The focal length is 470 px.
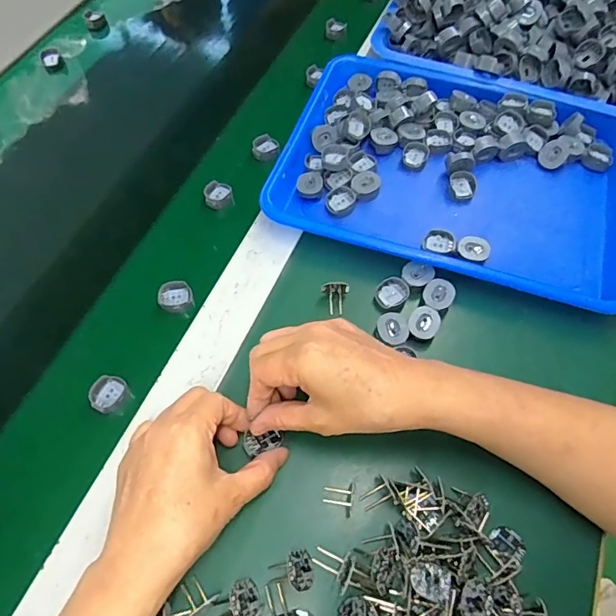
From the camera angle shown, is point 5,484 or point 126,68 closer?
point 5,484

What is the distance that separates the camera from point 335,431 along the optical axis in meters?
0.310

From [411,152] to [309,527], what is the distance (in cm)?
35.8

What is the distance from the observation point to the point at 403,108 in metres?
0.490

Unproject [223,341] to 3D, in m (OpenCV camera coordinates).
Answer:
(-0.071, 0.028, 0.398)

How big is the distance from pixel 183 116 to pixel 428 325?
2.633 feet

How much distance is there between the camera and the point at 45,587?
0.316 meters

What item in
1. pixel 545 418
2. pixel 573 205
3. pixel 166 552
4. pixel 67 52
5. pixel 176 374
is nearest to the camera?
pixel 166 552

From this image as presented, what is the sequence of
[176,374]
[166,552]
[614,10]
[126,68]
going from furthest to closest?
[126,68] → [614,10] → [176,374] → [166,552]

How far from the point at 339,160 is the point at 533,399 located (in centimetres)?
27.2

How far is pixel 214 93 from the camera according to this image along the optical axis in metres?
0.998

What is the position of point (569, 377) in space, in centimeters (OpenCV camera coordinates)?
(21.6, 5.8, 39.1)

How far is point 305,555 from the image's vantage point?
321mm

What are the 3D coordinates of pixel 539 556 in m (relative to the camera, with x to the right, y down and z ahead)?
(0.160, 0.171, 0.326)

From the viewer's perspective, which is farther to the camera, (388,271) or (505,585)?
(388,271)

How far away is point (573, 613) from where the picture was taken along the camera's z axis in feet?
1.014

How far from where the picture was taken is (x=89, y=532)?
329mm

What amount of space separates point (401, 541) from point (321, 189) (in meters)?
0.308

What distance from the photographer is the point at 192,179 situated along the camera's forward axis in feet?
1.628

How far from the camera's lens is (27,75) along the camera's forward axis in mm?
663

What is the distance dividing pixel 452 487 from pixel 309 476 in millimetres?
105

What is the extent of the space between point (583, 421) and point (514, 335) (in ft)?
0.354

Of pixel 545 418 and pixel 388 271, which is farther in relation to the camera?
pixel 388 271
